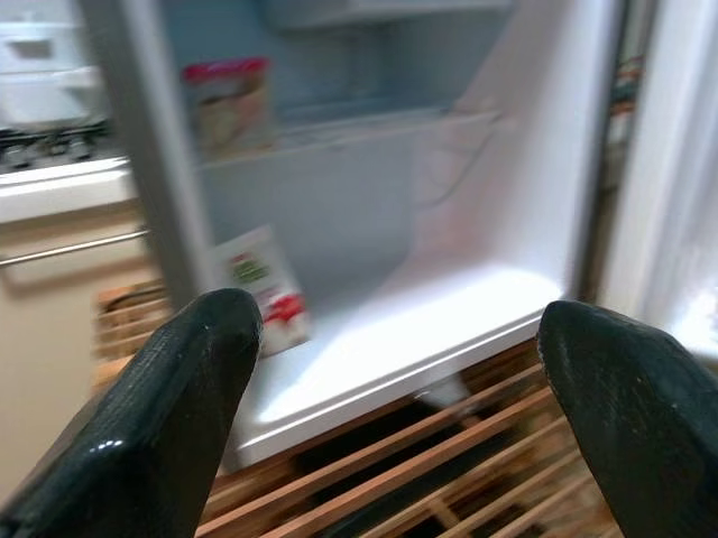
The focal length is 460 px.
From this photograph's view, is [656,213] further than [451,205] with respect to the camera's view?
No

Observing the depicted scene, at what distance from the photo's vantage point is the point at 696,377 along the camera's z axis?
6.4 centimetres

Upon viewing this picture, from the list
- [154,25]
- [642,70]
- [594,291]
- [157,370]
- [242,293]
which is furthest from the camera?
[594,291]

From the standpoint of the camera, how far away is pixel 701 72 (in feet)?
1.06

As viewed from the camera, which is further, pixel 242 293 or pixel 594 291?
pixel 594 291

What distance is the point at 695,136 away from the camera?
1.069 ft

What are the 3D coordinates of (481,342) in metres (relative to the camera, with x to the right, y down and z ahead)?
(0.119, 0.074, 0.454)

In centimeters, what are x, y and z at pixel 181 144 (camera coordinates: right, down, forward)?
(-10.3, -7.1, 25.9)

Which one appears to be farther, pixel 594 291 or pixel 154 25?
pixel 594 291

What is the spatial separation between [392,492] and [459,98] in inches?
16.95

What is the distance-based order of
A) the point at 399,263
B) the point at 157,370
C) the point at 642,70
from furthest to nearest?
the point at 399,263
the point at 642,70
the point at 157,370

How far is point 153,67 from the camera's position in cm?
23.7

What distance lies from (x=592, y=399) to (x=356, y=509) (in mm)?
314

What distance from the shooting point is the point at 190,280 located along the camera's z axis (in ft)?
0.94

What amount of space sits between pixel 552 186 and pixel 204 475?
0.47 m

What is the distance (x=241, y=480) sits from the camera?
0.37 metres

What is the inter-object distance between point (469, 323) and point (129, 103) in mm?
358

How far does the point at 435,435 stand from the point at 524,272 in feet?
0.74

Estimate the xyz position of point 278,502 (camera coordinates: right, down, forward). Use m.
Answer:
(-0.063, 0.176, 0.341)

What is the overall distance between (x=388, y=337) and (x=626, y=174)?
263 mm

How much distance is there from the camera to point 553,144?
0.45m

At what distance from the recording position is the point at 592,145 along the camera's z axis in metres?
0.42

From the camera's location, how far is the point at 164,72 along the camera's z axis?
243mm
